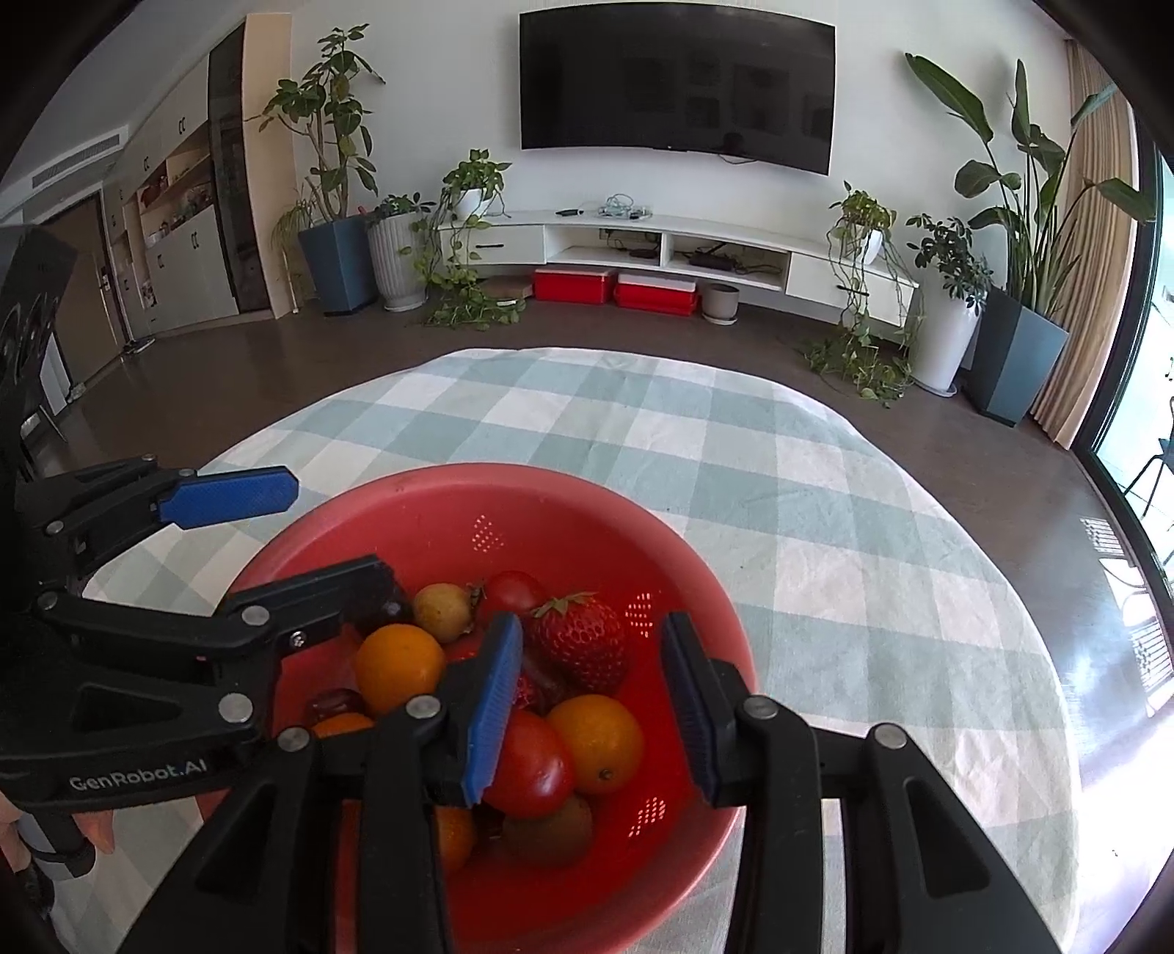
Measure the width of the strawberry @ (580, 634) from the image. Measure in cm. Answer in a sentence.
Answer: I'd put it at 2.9cm.
depth check: the strawberry @ (580, 634) vs the green-and-white checked cloth @ (874, 614), which is farther
Answer in a sentence.
Answer: My answer is the green-and-white checked cloth.
Tell me the distance from the viewpoint to the red bowl @ (458, 521). Measure in cm. Answer in a sentence.
Answer: It's roughly 19.7cm from the lens.
Give me the longest visible dimension of the strawberry @ (580, 634). Measure in cm. Tell me briefly.
Answer: Estimated 4.2cm.
